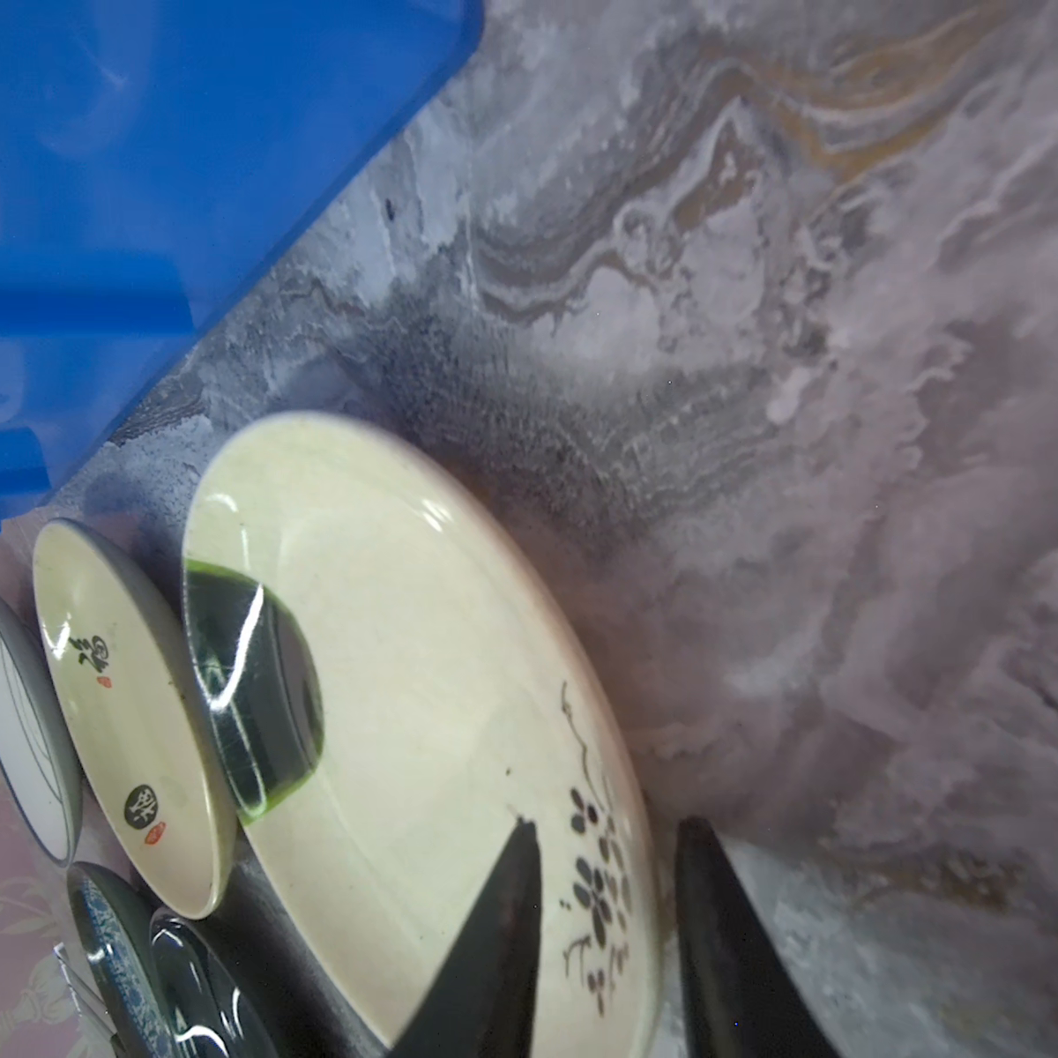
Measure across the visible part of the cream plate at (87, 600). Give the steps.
Real span ~ 14.7 cm
Edge pixels: (78, 523), (195, 918)
Apparent span = sqrt((195 - 78)**2 + (918 - 523)**2) = 412 px
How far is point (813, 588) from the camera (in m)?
0.084
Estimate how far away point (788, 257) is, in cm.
7.7
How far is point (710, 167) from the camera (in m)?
0.080
